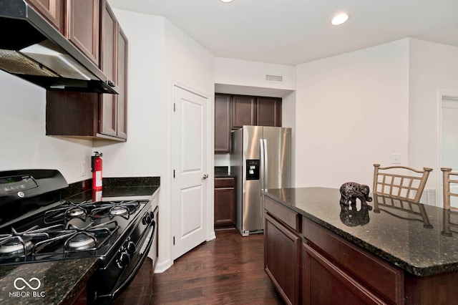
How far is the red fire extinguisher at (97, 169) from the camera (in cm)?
195.5
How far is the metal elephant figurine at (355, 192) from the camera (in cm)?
129.5
